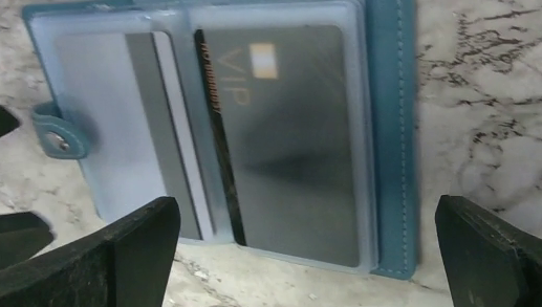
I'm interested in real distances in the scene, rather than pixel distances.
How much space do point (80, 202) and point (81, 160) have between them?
0.043m

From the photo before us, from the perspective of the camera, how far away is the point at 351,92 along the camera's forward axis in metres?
0.138

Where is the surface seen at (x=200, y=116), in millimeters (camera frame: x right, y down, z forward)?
(-25, -13, 170)

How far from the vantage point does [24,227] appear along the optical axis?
0.529ft

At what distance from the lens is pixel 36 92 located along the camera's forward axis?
0.226m

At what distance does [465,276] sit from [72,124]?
16.5 centimetres

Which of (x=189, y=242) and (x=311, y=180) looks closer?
(x=311, y=180)

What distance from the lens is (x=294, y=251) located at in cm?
17.4

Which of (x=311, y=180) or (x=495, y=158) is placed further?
(x=311, y=180)

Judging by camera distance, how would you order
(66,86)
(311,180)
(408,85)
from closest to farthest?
(408,85) < (311,180) < (66,86)

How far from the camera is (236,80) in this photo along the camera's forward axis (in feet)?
0.509

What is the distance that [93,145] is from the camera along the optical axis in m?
0.204

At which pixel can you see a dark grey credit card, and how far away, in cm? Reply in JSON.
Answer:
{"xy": [296, 136], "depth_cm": 15.2}

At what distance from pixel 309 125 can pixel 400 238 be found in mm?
52

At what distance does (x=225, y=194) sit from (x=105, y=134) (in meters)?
0.059

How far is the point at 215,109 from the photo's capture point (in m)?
0.165

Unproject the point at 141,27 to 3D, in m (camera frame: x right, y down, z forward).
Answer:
(-0.045, -0.044, 0.166)

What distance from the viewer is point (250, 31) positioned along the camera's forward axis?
0.477 ft
